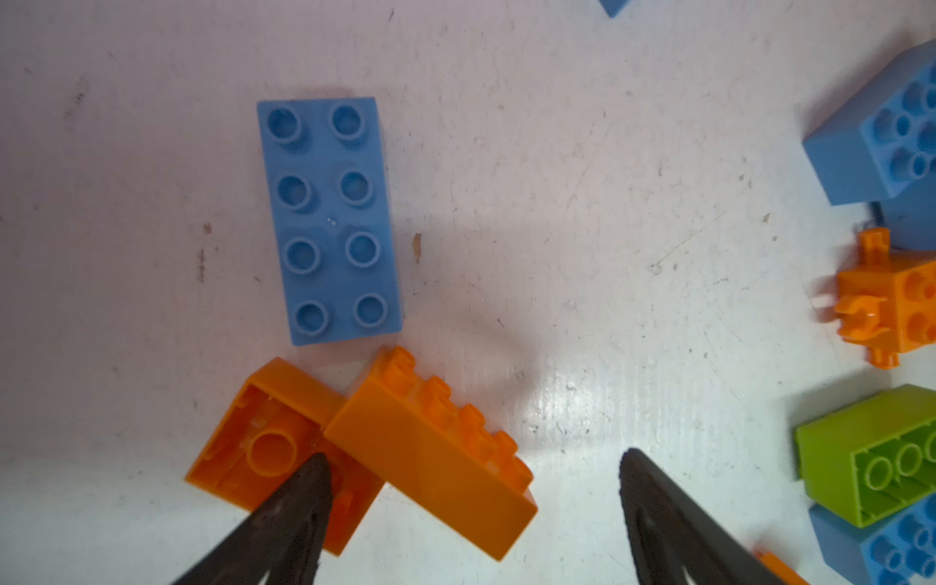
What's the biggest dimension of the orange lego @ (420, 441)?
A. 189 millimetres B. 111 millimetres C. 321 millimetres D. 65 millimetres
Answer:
D
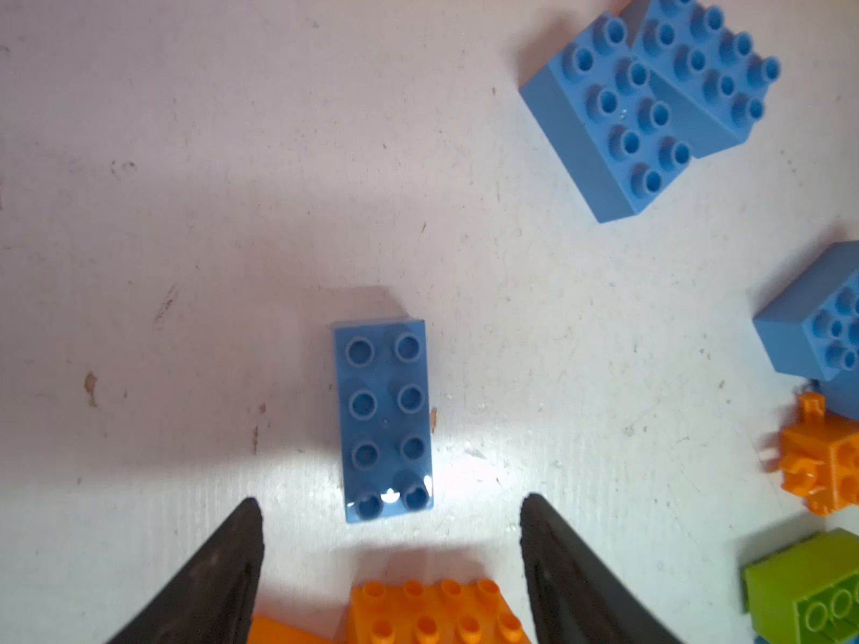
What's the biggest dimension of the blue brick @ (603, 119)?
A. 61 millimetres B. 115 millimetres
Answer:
A
